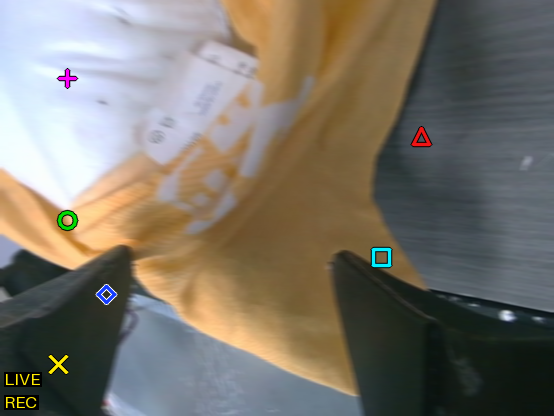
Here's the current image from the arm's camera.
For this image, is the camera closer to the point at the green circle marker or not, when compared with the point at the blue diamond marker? no
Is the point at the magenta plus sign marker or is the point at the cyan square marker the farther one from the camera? It's the point at the cyan square marker.
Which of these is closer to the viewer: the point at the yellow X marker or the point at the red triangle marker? The point at the yellow X marker is nearer.
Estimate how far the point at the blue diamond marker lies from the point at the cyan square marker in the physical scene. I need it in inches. They're about 5.4 inches apart.
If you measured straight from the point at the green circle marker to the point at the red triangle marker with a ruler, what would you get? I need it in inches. About 8.4 inches, straight-line.
